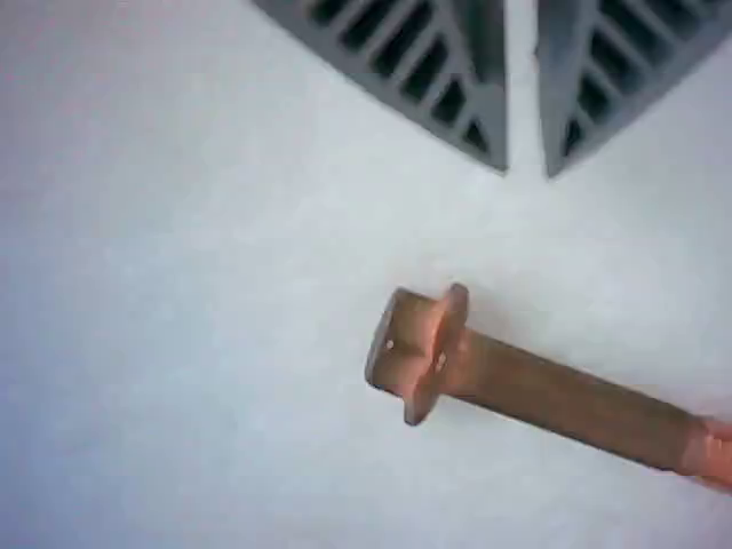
Answer this for the image: pixel (196, 339) closer to the camera than pixel (141, 29)?
=> Yes.
Camera-to-plain white paper sheet seen at (173, 287) range?
=> 17.8 cm.
Is it more than 9 cm from the camera to pixel (133, 397)?
=> Yes.
